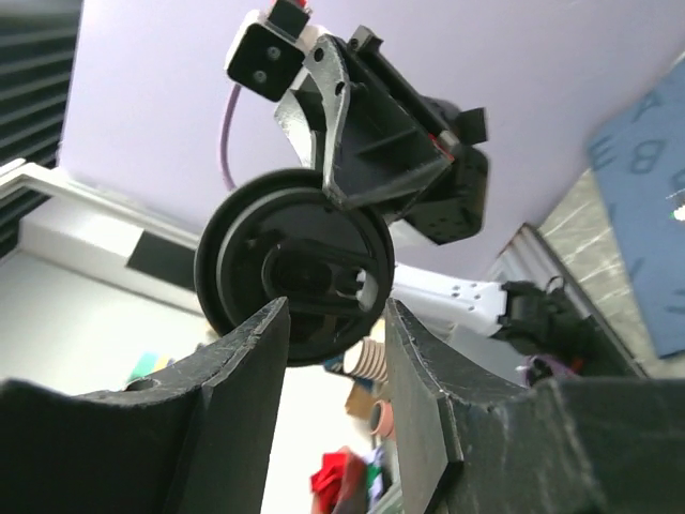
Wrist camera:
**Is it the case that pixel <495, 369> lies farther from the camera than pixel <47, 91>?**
No.

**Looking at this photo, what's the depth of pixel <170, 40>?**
2.2 feet.

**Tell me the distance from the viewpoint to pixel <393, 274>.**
0.6 feet.

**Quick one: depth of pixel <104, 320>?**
9.1 feet.

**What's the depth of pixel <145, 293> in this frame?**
10.0 feet.

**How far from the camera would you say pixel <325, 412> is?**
9.4 feet.

